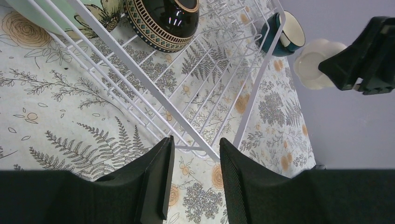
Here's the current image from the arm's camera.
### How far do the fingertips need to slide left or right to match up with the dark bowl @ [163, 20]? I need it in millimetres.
left 42 mm

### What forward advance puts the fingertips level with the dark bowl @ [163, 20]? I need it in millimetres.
about 170 mm

